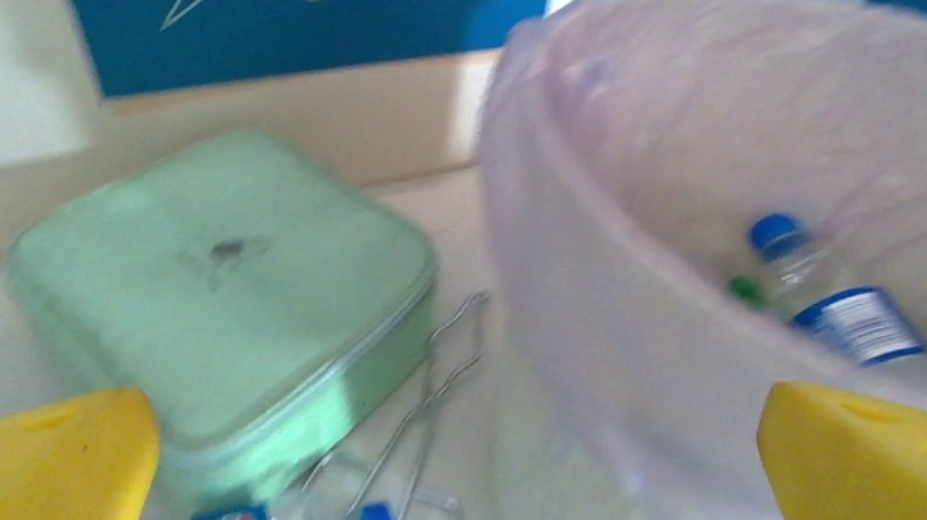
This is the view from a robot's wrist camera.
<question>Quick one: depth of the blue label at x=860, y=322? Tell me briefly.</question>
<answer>Roughly 301 mm.</answer>
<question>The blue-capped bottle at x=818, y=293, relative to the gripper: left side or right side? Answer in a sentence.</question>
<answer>The answer is right.</answer>
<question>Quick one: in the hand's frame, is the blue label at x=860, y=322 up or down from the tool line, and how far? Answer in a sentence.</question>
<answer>For the arm to point straight at the blue label at x=860, y=322, its up/down shift in the gripper's frame is 118 mm down.</answer>
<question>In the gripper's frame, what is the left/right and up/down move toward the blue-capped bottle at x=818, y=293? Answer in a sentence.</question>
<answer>Go 210 mm to the right and 129 mm down.</answer>
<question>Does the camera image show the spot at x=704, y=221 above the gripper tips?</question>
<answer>Yes.</answer>
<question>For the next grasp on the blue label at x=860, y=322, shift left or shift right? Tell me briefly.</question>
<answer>Right for the blue label at x=860, y=322.</answer>
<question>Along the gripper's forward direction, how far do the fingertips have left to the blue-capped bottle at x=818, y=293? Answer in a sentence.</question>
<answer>The blue-capped bottle at x=818, y=293 is 216 mm ahead.</answer>
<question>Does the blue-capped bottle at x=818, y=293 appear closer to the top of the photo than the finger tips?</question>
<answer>Yes.</answer>
